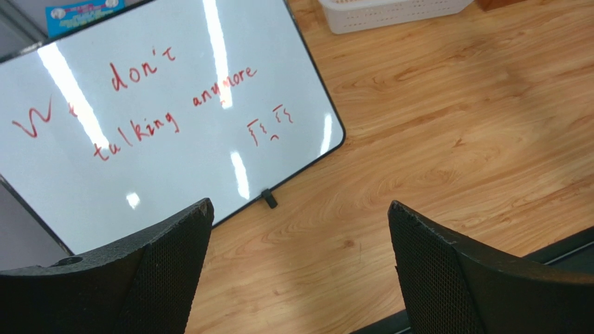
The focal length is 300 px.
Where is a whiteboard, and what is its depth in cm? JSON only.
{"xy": [139, 105], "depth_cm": 38.2}
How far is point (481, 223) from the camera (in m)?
0.48
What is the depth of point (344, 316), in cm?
43.7
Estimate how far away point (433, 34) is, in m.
0.60
